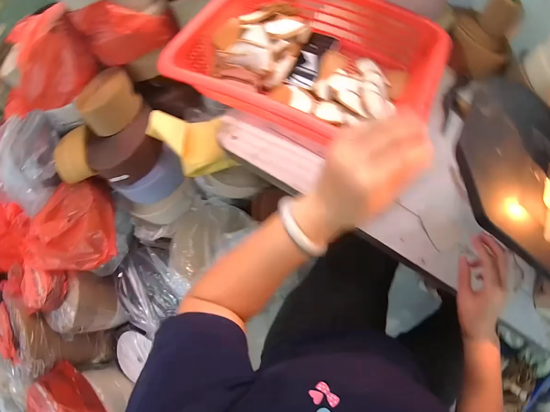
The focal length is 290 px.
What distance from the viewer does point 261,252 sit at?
0.321m

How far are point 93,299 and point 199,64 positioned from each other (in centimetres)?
92.3

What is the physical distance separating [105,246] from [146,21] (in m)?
0.651

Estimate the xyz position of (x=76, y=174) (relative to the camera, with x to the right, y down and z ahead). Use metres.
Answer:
(-0.580, -0.090, 0.685)

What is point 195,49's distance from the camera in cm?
43.6

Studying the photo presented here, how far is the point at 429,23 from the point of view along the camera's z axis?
35.1 centimetres

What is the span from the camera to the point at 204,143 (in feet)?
2.072

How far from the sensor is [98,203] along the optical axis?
76.4cm

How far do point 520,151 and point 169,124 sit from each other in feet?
2.181

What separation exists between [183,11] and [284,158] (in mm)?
510

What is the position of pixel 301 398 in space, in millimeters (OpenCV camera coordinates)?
(21, 167, 207)

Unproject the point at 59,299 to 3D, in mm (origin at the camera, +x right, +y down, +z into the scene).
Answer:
(-745, 318, 736)

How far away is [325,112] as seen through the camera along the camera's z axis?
0.448 meters

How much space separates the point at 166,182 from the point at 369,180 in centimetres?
64.6

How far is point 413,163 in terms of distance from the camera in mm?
252

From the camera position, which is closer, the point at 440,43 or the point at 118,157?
the point at 440,43

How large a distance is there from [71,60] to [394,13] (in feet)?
2.514

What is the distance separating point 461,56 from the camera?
0.435 meters

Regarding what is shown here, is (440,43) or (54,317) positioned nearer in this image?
(440,43)

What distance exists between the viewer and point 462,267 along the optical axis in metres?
0.333
